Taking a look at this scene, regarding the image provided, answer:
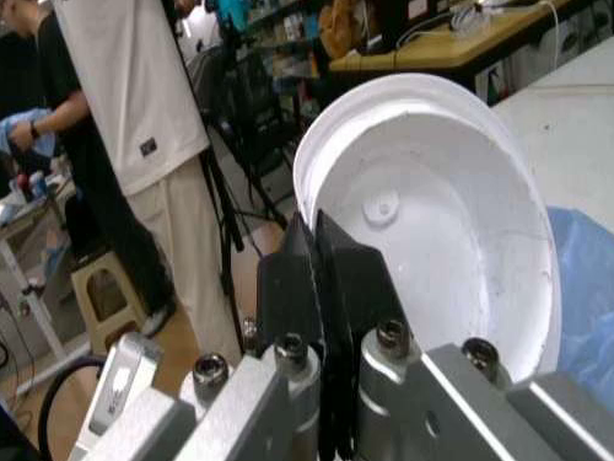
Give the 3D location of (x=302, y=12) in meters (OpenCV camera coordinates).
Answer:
(-0.037, -1.262, 3.098)

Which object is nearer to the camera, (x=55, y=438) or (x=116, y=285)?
(x=55, y=438)

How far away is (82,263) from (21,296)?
0.521m

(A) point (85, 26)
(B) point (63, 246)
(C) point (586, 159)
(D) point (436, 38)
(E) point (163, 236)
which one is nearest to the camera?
(C) point (586, 159)

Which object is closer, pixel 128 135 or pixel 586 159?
pixel 586 159

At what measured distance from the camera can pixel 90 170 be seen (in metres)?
1.802

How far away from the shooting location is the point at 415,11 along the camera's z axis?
1753 millimetres

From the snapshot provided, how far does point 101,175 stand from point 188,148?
3.022 feet

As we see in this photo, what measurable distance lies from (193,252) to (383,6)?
111.2cm

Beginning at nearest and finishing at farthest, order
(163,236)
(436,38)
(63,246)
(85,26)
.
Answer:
(85,26) → (163,236) → (436,38) → (63,246)

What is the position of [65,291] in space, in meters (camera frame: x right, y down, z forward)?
(-1.797, 0.343, 2.796)

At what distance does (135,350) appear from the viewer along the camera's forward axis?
200mm

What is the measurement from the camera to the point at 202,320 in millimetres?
1340

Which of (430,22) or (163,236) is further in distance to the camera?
(430,22)

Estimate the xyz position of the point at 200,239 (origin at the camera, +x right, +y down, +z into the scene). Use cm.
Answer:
(-34.5, 2.0, 126.7)

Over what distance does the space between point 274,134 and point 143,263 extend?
150.9 centimetres

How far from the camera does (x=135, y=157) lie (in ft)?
3.724

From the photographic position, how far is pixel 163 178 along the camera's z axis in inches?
45.88

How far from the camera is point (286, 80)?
3428 millimetres

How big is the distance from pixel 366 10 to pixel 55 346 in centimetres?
230.0

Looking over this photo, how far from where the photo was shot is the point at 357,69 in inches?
73.98

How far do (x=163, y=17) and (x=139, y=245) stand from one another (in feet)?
3.803

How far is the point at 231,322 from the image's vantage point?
1398 millimetres
